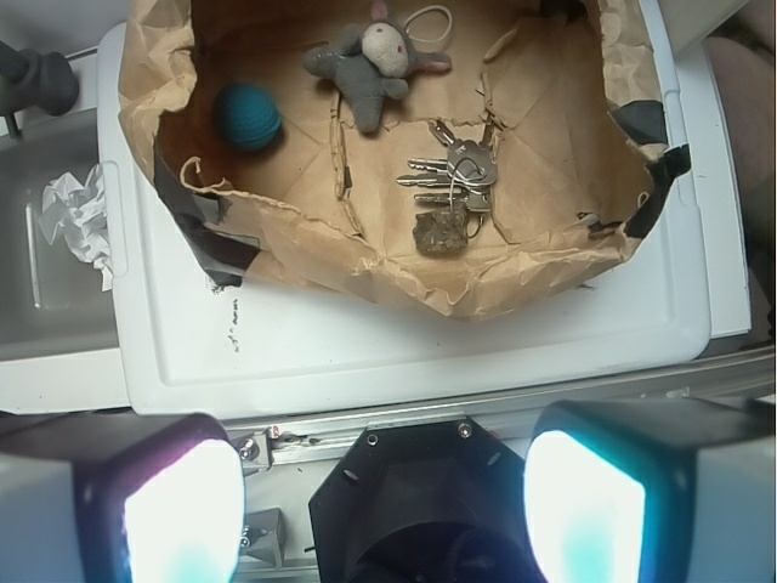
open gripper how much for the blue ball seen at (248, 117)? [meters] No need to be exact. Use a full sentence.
Measured across, the blue ball seen at (248, 117) comes to 0.04 m.
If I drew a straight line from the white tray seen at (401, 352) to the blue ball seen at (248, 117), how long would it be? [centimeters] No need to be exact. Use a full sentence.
distance from the white tray seen at (401, 352) to the blue ball seen at (248, 117) is roughly 18 cm
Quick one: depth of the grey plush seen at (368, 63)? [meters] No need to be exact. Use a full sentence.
The grey plush seen at (368, 63) has a depth from the camera of 0.24 m.
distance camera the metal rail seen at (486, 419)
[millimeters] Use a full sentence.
From the lens, the metal rail seen at (486, 419) is about 267 mm away.
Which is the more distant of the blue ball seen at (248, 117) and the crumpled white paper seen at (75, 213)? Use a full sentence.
From the camera's viewpoint, the farther of the blue ball seen at (248, 117) and the crumpled white paper seen at (75, 213) is the crumpled white paper.
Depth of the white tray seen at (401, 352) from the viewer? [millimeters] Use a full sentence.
Along the camera's viewing axis, the white tray seen at (401, 352) is 271 mm out.
